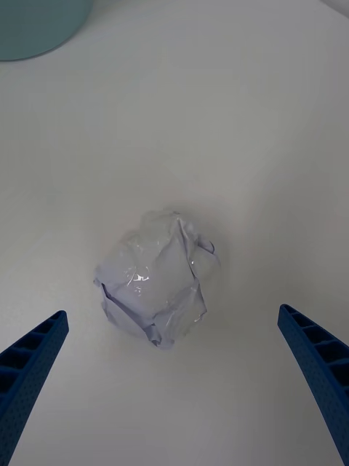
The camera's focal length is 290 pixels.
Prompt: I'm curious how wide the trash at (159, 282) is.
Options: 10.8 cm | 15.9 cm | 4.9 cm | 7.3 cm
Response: 7.3 cm

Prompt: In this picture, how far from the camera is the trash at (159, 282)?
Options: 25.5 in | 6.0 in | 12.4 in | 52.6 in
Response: 6.0 in

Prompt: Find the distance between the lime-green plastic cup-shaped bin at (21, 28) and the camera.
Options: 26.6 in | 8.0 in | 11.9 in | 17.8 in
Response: 8.0 in

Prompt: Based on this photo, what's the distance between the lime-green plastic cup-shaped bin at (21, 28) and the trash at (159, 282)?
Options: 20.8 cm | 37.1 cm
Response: 20.8 cm

